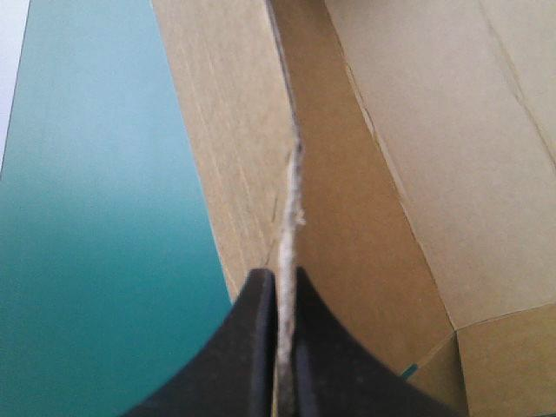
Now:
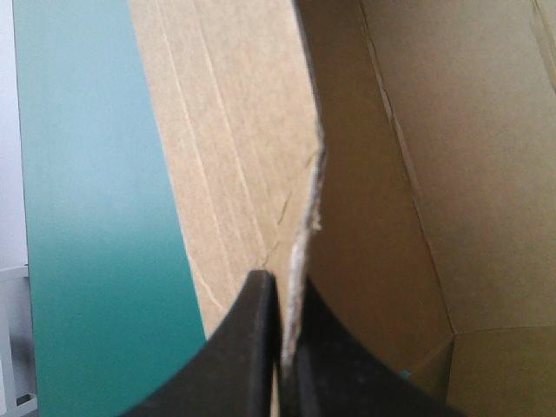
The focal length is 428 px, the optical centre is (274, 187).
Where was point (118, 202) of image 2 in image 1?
[126, 142]
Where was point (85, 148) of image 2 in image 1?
[99, 77]
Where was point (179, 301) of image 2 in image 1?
[175, 255]
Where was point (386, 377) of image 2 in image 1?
on the gripper
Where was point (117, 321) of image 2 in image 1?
[97, 266]
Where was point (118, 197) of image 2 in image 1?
[127, 137]
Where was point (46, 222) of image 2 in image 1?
[33, 147]
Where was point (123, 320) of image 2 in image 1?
[105, 265]
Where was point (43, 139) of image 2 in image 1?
[49, 57]
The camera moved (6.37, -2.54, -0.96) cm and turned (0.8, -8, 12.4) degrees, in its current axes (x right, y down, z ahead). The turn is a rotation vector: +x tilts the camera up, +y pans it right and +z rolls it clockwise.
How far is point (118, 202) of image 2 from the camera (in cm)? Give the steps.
In image 1: (126, 142)
Lens distortion: small
Without the rotation = (126, 142) rotated by (-0.8, 8, -12.4) degrees = (185, 175)
Parallax in x = 185 − 118 = 67 px
Pixels from centre = 185 − 274 = -89 px
Depth = (focal length × move right − pixels from centre × move ahead) ÷ parallax = (428 × 6.37 − (-89) × (-0.96)) ÷ 67 = (2726.36 − 85.44) ÷ 67 = 2640.92 ÷ 67 = 39.4 cm
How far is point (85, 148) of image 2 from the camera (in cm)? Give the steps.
In image 1: (99, 77)
Lens distortion: small
Without the rotation = (99, 77) rotated by (-0.8, 8, -12.4) degrees = (148, 120)
Parallax in x = 148 − 85 = 63 px
Pixels from centre = 148 − 274 = -126 px
Depth = (focal length × move right − pixels from centre × move ahead) ÷ parallax = (428 × 6.37 − (-126) × (-0.96)) ÷ 63 = (2726.36 − 120.96) ÷ 63 = 2605.4 ÷ 63 = 41.4 cm
